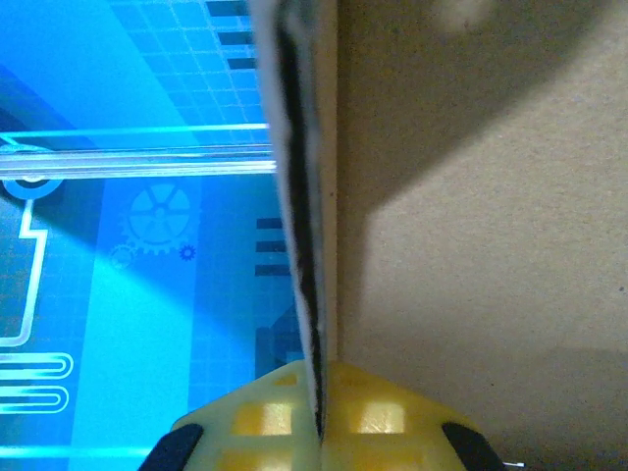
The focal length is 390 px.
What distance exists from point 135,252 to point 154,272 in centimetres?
5.3

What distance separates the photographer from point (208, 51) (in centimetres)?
47.8

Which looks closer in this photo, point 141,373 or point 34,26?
point 34,26

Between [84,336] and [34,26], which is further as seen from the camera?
[84,336]

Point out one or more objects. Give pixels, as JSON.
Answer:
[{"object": "paper box", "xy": [491, 244]}]

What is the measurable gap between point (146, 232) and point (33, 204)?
23.5cm

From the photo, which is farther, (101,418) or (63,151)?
(63,151)

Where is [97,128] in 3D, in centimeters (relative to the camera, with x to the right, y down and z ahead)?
(-37.1, -19.0, 64.8)

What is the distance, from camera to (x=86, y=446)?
0.616m

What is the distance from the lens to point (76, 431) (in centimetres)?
62.2

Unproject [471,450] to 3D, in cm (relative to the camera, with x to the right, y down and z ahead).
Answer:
(2.3, 3.1, 5.6)

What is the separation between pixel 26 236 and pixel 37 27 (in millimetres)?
421

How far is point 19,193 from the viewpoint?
0.734 m

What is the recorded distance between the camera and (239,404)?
0.232 ft

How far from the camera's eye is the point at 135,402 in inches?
24.85

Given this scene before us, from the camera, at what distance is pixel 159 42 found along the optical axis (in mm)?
463

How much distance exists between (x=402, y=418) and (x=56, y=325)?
77.1 centimetres

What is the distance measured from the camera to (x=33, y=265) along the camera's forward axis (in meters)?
0.696
